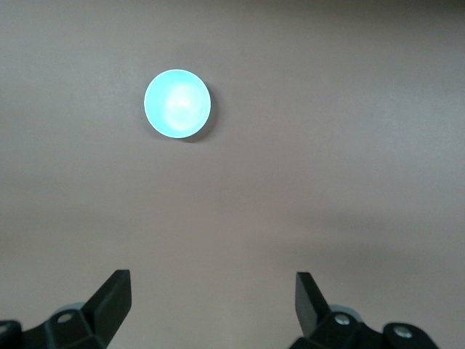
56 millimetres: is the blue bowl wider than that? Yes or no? yes
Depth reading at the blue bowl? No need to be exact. 534 millimetres
